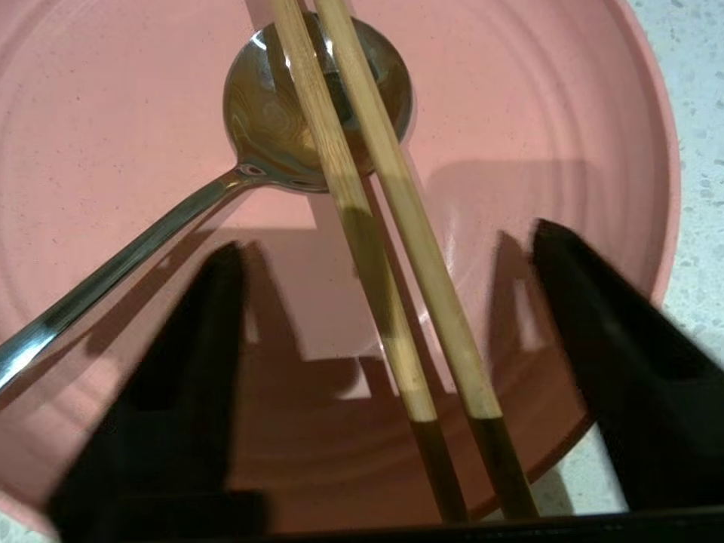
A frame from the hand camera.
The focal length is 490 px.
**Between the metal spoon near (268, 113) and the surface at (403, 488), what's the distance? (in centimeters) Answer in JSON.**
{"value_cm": 9.2}

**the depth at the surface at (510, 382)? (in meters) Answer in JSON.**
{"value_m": 0.124}

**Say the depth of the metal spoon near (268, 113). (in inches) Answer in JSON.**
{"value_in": 4.4}

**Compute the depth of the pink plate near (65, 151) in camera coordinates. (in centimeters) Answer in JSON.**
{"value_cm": 13.6}

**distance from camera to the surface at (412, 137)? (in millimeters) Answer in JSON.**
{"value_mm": 145}

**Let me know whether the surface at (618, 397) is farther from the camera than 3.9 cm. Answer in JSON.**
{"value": true}

